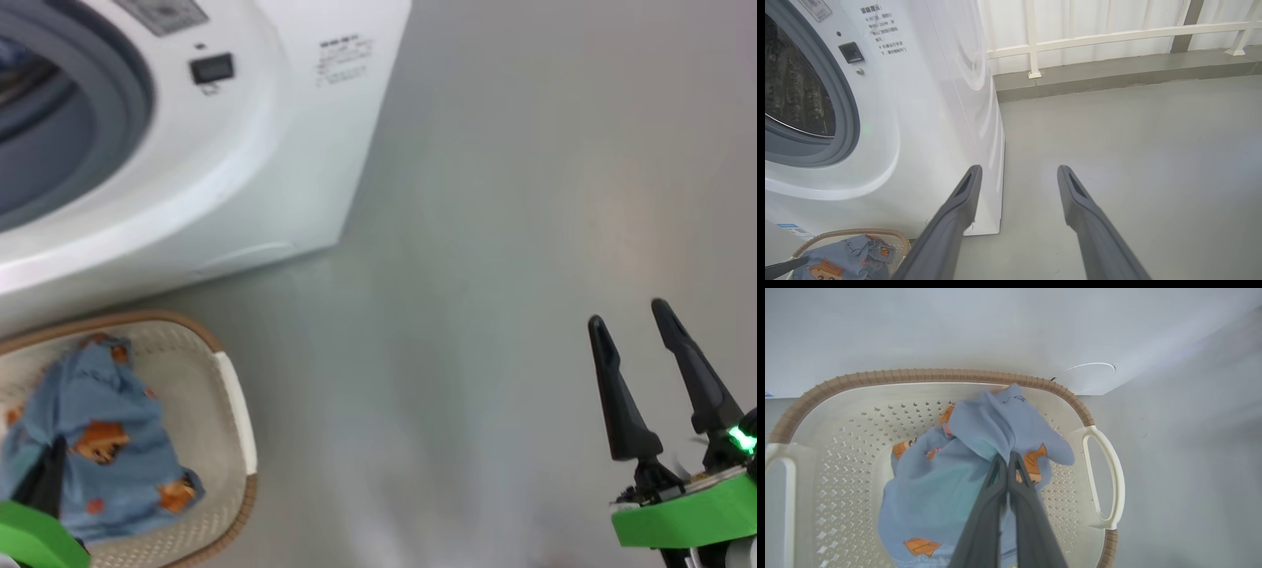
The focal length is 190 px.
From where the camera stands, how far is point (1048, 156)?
67.5cm

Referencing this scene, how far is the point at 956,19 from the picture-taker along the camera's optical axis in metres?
0.29

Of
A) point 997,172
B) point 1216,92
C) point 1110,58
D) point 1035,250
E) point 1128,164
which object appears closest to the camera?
point 1035,250

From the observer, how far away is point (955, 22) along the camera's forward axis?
287 mm

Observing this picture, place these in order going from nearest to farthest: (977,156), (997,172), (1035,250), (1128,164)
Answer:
1. (977,156)
2. (1035,250)
3. (997,172)
4. (1128,164)

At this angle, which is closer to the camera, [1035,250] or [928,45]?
[928,45]

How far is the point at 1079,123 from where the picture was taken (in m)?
0.80

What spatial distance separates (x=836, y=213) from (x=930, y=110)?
15.10 inches

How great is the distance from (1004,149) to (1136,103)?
2.045ft

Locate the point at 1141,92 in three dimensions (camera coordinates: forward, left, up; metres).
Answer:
(0.903, -0.602, 0.228)

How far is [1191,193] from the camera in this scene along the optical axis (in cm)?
49.0

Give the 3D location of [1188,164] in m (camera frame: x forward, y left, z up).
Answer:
(0.558, -0.517, -0.074)

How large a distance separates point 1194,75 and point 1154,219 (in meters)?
0.89

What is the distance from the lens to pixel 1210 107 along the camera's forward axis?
0.74 metres

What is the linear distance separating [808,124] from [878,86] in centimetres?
28.1

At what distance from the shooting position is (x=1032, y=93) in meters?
0.98

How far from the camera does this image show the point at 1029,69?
1.06 metres

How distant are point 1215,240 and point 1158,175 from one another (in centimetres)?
19.8

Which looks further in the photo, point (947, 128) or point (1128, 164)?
point (1128, 164)

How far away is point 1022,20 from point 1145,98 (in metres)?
0.67

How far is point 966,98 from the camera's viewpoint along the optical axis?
0.32 m

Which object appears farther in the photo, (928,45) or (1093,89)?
(1093,89)

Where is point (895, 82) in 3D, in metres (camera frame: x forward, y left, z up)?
(0.219, 0.142, 0.068)
